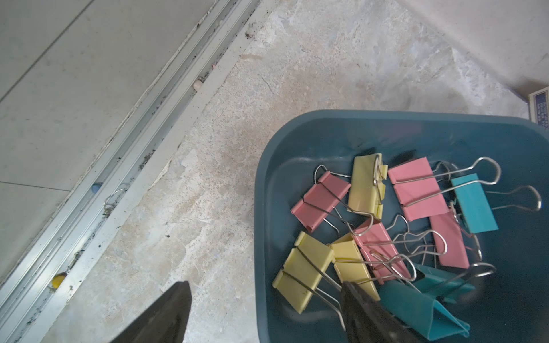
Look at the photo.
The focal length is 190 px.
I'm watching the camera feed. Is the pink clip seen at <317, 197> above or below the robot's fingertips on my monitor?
The pink clip seen at <317, 197> appears above the robot's fingertips in the photo.
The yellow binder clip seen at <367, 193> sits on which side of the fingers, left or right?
Right for the yellow binder clip seen at <367, 193>.
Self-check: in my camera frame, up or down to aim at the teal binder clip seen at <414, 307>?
It's down.
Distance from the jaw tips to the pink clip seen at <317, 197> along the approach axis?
Estimated 8.3 cm.
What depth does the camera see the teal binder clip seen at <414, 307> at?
13.9 cm from the camera.
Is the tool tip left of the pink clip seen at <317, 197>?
yes
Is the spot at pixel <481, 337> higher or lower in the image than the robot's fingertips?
The spot at pixel <481, 337> is lower in the image.
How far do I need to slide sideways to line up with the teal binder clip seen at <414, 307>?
About 10.5 cm to the right.
